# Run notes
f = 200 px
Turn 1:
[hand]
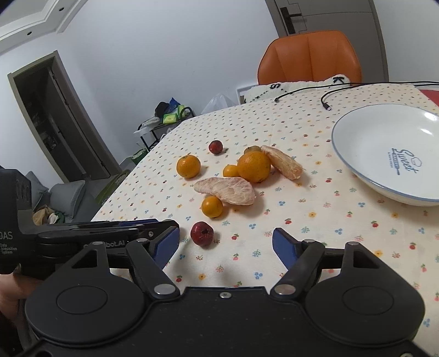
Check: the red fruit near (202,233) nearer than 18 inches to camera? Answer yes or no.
Yes.
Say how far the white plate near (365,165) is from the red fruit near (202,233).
Somewhere around 8.1 inches.
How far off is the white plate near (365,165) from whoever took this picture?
Depth: 8.1 inches.
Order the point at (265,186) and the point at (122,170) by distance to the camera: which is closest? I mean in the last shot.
The point at (265,186) is closest.
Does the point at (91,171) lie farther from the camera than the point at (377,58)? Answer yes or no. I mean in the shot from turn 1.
Yes.
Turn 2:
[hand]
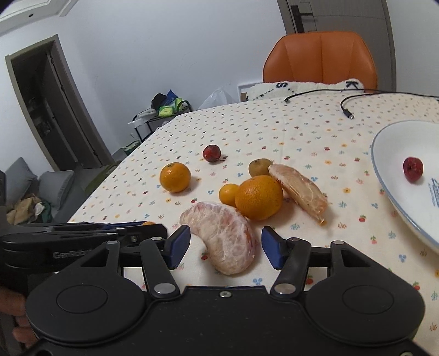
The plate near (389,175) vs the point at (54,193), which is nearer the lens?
It's the plate near (389,175).
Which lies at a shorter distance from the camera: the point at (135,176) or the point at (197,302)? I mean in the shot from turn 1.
The point at (197,302) is nearer the lens.
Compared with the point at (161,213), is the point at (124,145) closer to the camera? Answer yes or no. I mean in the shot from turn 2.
No.
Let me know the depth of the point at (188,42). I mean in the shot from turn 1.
About 59.9 inches from the camera.
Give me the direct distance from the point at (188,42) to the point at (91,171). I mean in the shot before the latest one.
Approximately 99.3 inches.
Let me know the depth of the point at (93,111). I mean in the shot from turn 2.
85.5 inches.
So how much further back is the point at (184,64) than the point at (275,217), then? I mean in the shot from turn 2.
Approximately 56.9 inches.
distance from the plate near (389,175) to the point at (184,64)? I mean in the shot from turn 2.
Roughly 74.6 inches in a straight line.
